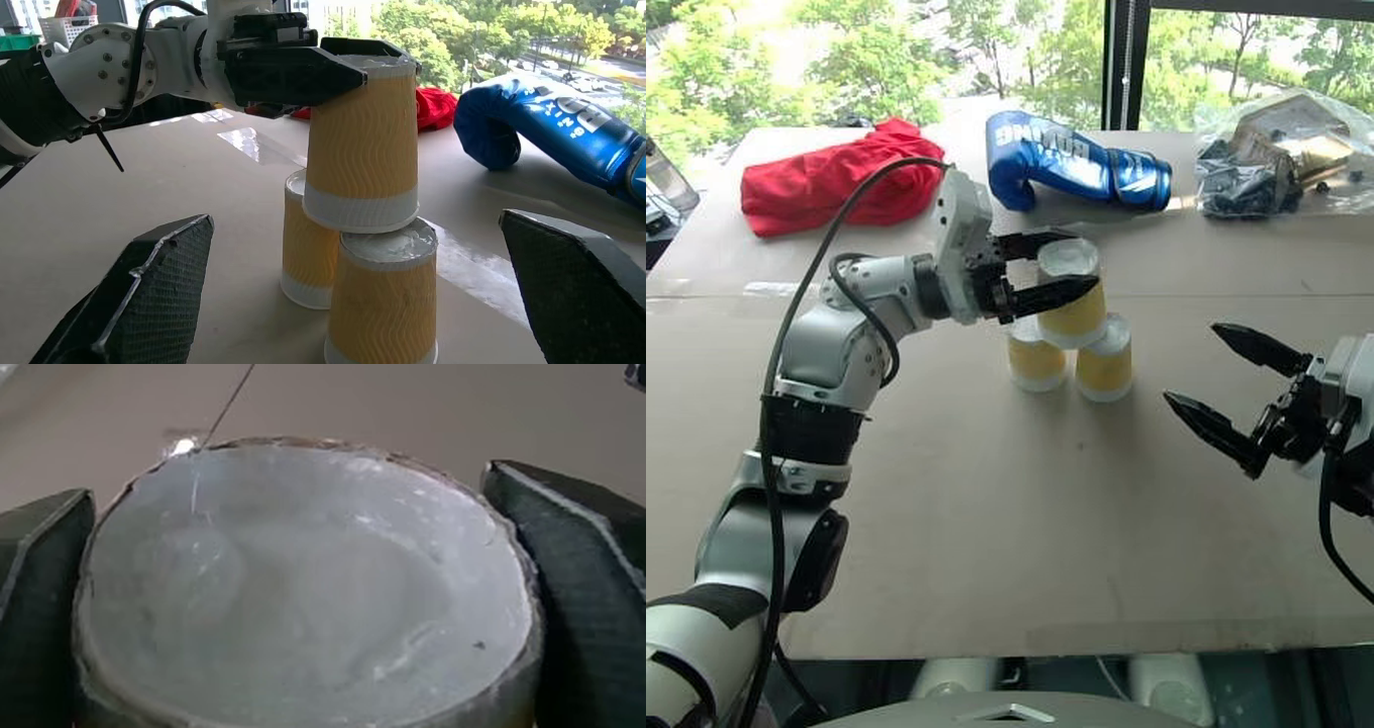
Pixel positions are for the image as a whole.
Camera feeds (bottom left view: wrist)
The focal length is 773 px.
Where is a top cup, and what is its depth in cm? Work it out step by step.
Location: (306, 660)
Endpoints: (81, 685), (534, 685)
Size in the image = 534 - 81 = 453 px
True size ~ 4.4 cm
Distance = focal length * true size / size in the image = 773 * 4.4 / 453 = 7.5 cm
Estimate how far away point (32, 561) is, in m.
0.08
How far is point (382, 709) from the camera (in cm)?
7.0
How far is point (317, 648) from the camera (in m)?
0.08
